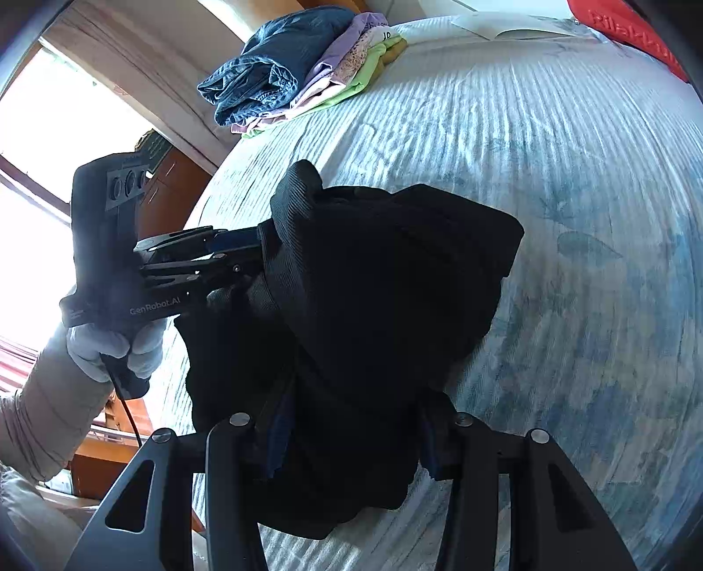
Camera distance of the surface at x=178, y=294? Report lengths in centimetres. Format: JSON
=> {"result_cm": 12.3}
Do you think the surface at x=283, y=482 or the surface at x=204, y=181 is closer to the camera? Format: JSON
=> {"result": "surface at x=283, y=482"}
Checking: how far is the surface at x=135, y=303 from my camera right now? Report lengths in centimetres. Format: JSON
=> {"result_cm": 11.4}
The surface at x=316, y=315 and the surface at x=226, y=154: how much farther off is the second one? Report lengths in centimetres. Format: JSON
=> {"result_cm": 102.3}
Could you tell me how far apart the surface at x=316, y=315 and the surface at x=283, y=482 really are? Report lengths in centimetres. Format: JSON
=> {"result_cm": 7.4}
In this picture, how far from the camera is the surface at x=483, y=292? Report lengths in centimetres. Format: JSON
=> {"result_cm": 10.6}
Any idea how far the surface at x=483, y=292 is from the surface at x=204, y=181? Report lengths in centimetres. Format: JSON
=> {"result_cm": 151.6}
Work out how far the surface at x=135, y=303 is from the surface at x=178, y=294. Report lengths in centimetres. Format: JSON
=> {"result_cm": 2.8}
